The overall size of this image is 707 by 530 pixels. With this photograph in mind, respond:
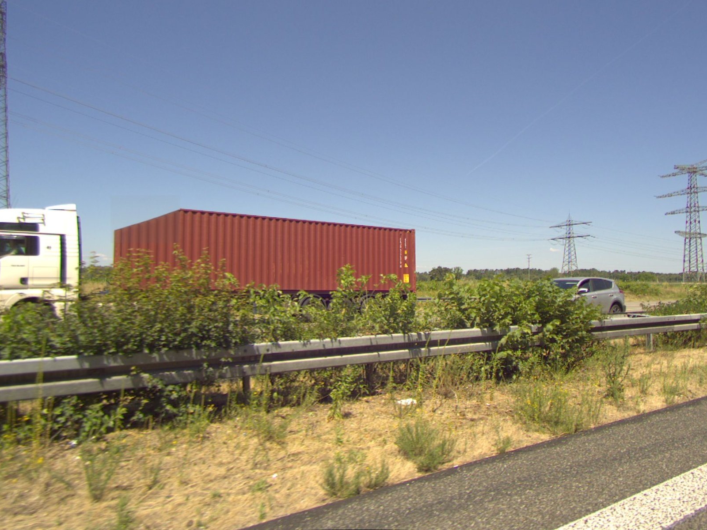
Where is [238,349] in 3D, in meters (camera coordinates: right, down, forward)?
(-1.10, 0.78, 4.19)

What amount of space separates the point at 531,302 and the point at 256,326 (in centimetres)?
404

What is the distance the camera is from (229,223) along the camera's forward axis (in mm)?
16120

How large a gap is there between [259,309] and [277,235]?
1285 cm

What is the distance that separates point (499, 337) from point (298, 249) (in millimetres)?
12525

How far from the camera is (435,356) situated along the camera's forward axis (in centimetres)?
556

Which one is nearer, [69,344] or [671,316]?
[69,344]

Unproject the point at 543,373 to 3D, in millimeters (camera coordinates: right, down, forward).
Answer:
(2452, 1344, 5557)

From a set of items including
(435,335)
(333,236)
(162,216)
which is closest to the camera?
(435,335)

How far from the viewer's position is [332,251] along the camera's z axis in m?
18.2

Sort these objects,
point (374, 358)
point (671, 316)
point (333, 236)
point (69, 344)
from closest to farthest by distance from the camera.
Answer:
point (69, 344) < point (374, 358) < point (671, 316) < point (333, 236)

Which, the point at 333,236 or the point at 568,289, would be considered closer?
the point at 568,289

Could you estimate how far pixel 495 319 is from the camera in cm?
587

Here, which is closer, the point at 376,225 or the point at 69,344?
the point at 69,344

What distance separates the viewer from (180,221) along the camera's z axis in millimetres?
15340

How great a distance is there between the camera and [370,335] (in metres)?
4.86

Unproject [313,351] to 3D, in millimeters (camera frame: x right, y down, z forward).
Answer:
(-434, 890, 4665)

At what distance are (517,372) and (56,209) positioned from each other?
10488mm

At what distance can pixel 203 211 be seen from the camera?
15702 mm

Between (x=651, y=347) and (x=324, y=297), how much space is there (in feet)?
22.6

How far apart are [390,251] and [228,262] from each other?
720cm

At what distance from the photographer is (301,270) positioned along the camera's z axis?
57.1 ft

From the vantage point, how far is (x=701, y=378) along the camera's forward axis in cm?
594
